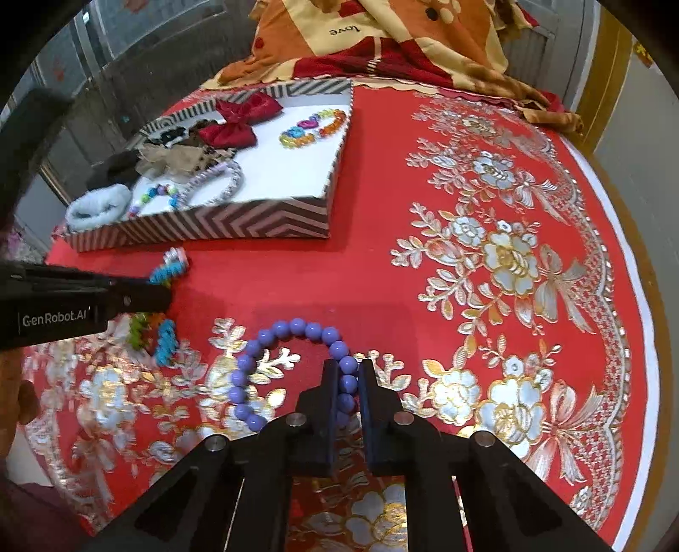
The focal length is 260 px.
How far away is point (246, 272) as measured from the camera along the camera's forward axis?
6.25 inches

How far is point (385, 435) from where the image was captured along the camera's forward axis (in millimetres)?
75

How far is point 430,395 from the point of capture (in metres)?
0.12

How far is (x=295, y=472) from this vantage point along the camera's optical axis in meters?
0.07

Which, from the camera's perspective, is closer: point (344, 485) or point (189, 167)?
point (344, 485)

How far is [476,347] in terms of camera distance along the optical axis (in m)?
0.13

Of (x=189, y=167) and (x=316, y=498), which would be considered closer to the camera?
(x=316, y=498)

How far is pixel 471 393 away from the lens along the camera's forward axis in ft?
0.39

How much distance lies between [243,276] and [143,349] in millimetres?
90

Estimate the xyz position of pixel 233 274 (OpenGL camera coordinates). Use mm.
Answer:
(-71, 17, -159)

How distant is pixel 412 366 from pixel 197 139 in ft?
0.97

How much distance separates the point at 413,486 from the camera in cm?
5.4

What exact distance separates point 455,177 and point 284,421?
21.8cm

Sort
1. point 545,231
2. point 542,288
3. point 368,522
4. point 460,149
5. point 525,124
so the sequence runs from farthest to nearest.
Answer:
point 525,124, point 460,149, point 545,231, point 542,288, point 368,522

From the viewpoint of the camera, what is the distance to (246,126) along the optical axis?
0.714ft

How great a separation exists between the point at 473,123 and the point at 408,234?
8.99 inches

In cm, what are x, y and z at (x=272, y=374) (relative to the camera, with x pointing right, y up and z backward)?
(-3.7, -3.9, -13.1)
